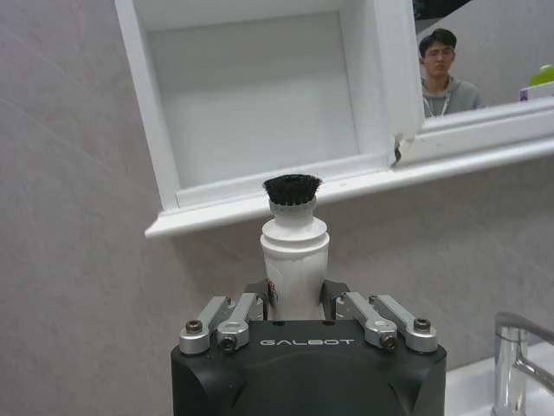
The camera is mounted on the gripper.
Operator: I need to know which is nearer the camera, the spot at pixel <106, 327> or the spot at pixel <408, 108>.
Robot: the spot at pixel <408, 108>
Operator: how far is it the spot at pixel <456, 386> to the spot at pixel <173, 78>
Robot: 66.0 centimeters
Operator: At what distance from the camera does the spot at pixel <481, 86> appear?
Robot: 50.7 centimeters
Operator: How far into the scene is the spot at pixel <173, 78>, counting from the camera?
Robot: 45.7 centimeters
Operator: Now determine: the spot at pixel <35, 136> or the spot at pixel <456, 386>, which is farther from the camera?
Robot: the spot at pixel <456, 386>
